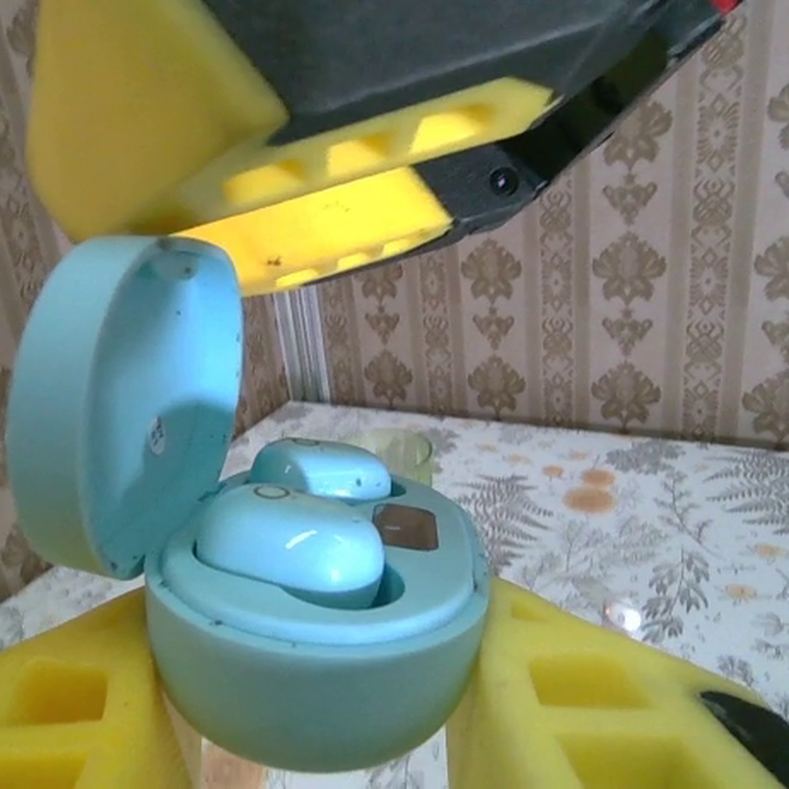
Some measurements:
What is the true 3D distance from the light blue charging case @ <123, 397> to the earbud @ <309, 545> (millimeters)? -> It's about 27 mm.
